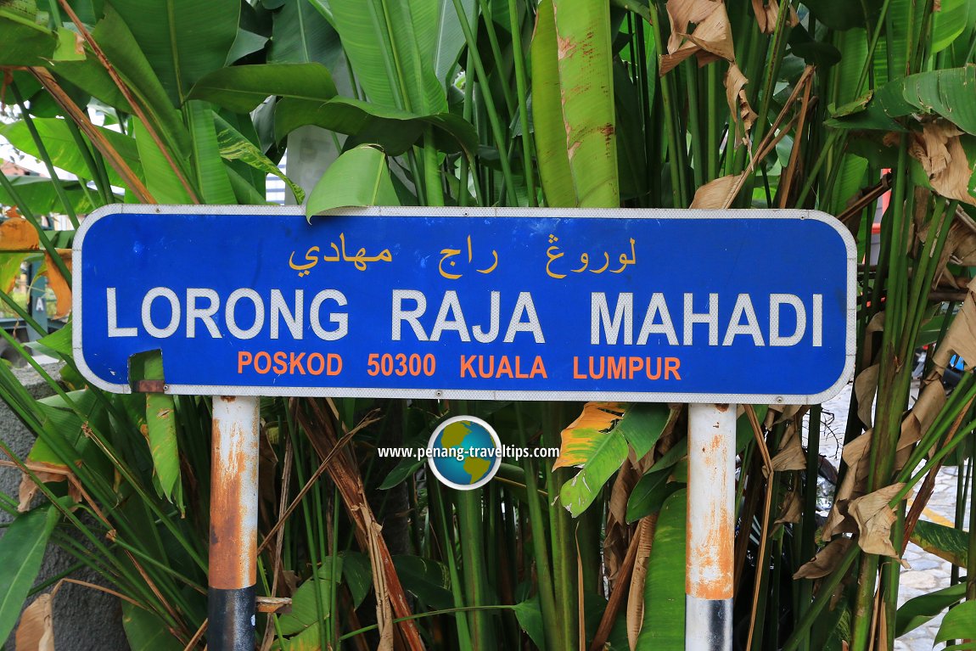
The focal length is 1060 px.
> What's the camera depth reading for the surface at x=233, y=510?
1.47 metres
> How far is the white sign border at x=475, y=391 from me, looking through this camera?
1.38 metres
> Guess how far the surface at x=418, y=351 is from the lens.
1.38 metres
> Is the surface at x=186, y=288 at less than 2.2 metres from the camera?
Yes
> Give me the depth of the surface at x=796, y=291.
1.35 metres
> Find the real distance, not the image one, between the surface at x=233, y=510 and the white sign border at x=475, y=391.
0.39 metres
